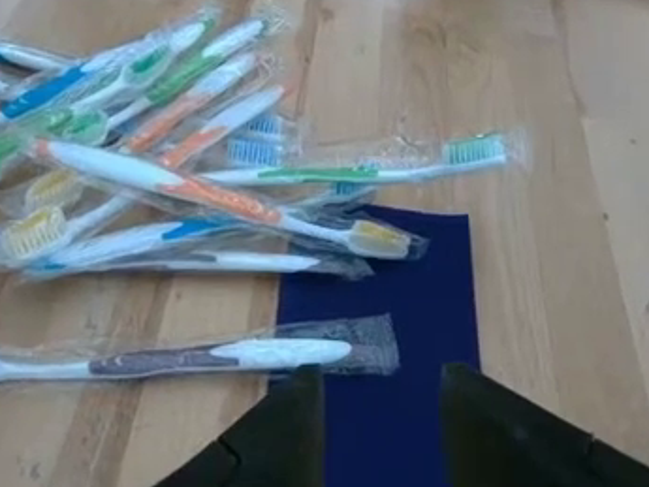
(1) Which is at a greater distance from the camera, the spot at (147, 286) or the spot at (313, 128)? Reply in plain English.
Solution: Comparing the spot at (147, 286) with the spot at (313, 128), the object at greater depth is the spot at (313, 128).
(2) Which is at a greater distance from the camera, the spot at (142, 125) or the spot at (134, 435)? Reply in plain English.
Solution: Comparing the spot at (142, 125) with the spot at (134, 435), the object at greater depth is the spot at (142, 125).
(3) Which is at a greater distance from the camera, the spot at (247, 34) or the spot at (508, 8)? Reply in plain English.
Solution: Comparing the spot at (247, 34) with the spot at (508, 8), the object at greater depth is the spot at (508, 8).
(4) How far from the spot at (313, 128) is the spot at (147, 286)? Reply in plain English.
Solution: The segment joining the spot at (147, 286) and the spot at (313, 128) has a length of 0.144 m.
(5) Where along the depth axis is the spot at (486, 476), counting from the camera? Reply in plain English.
Solution: The spot at (486, 476) has a depth from the camera of 0.082 m.
